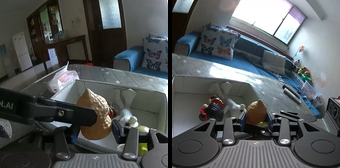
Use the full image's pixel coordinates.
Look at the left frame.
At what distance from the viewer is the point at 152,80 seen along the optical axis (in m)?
0.424

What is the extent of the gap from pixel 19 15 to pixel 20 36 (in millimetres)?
1063

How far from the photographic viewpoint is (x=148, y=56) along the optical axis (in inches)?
51.39

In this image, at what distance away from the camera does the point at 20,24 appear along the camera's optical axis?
3.622 meters

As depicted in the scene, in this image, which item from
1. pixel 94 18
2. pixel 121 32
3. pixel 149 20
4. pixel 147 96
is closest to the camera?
pixel 147 96

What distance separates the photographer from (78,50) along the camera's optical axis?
8.970ft

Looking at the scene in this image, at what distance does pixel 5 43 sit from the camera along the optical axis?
3.373 m

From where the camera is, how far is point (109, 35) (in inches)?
88.12

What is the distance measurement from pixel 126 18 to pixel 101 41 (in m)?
0.875

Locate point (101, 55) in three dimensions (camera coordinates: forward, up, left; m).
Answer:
(2.577, 0.667, -0.396)

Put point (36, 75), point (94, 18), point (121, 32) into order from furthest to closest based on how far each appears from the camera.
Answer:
point (36, 75) > point (94, 18) > point (121, 32)

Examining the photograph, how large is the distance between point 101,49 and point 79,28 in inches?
27.96

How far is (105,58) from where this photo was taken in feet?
8.312

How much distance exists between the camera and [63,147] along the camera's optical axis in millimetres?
63

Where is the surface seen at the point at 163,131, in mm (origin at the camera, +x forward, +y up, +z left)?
(155, -83, -140)

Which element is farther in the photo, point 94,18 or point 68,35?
point 68,35

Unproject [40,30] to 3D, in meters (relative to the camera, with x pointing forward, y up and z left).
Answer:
(3.880, 2.106, 1.723)

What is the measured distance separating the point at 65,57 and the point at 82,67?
2541 mm

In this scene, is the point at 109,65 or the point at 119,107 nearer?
the point at 119,107

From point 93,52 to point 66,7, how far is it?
135.7 centimetres

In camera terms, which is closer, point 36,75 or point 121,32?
point 121,32

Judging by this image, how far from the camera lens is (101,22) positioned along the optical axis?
2.286m

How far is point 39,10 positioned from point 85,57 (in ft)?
8.712
